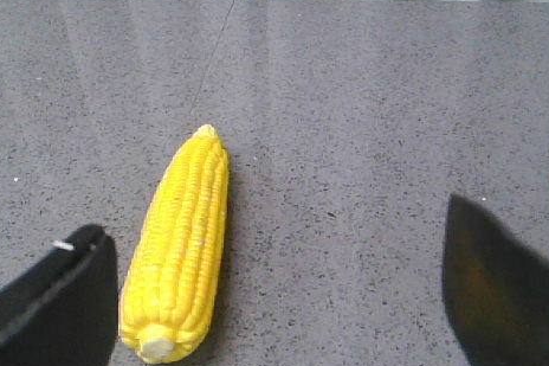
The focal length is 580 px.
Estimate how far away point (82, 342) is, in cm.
9.7
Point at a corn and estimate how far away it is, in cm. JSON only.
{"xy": [172, 281], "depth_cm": 29.2}
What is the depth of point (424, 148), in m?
0.45
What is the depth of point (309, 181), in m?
0.42
